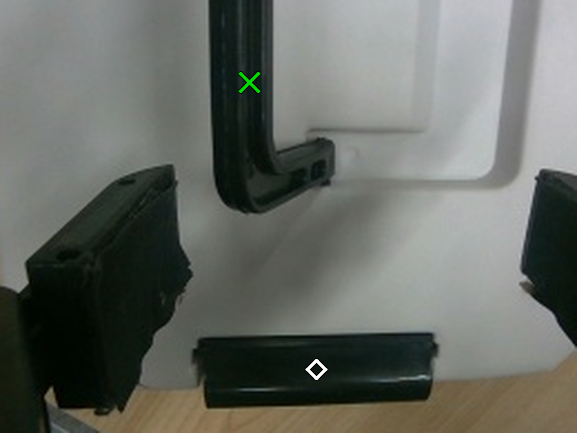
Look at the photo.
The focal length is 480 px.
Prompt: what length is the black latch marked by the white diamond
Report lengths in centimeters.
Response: 7

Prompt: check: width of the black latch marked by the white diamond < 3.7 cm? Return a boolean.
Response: true

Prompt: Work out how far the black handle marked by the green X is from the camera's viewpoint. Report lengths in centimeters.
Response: 9

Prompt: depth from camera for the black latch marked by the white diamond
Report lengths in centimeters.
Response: 14

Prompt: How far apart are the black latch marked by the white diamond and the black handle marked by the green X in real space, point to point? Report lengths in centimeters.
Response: 9

